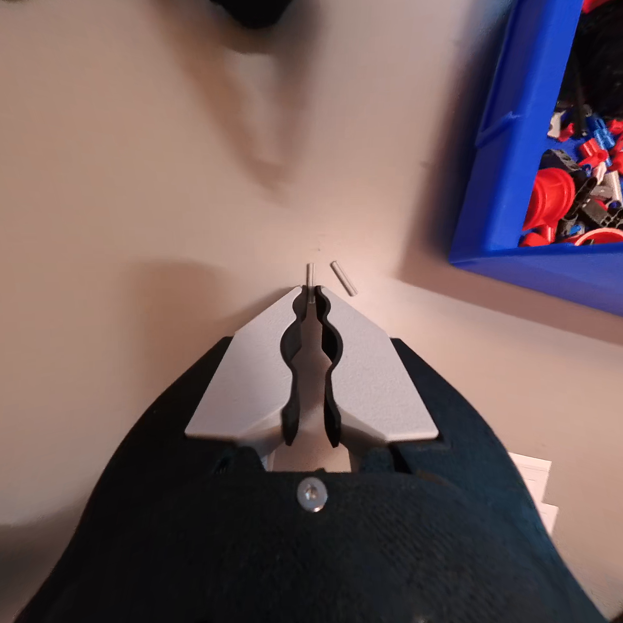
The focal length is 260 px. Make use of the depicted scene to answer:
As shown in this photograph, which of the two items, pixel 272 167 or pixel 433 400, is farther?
pixel 272 167

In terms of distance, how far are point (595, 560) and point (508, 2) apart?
36.9 cm

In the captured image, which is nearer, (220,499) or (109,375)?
(220,499)

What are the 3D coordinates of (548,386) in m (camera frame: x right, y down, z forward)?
(0.156, 0.049, 0.173)

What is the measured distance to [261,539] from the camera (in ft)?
0.144

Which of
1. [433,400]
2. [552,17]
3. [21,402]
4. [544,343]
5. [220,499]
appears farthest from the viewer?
[544,343]

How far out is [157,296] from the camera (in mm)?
148

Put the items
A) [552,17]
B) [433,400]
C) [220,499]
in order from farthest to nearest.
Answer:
[552,17] → [433,400] → [220,499]

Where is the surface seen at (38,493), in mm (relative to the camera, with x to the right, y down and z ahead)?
(-150, 100, 144)

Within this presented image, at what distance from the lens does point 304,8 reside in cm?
15.1

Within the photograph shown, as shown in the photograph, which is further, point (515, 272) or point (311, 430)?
point (311, 430)

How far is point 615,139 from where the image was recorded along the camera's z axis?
0.547 feet

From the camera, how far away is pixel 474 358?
0.167 meters

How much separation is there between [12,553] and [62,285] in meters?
0.150

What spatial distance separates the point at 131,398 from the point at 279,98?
0.627 feet

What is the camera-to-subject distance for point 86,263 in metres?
0.144

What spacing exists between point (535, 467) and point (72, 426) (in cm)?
28.4

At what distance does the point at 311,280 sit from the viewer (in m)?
0.155

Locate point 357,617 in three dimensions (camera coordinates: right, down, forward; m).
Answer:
(0.007, 0.043, 0.037)

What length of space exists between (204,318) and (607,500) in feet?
0.962

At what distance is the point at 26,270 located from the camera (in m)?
0.141

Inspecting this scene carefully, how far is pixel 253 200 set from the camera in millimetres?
151

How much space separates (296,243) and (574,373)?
20.2 cm
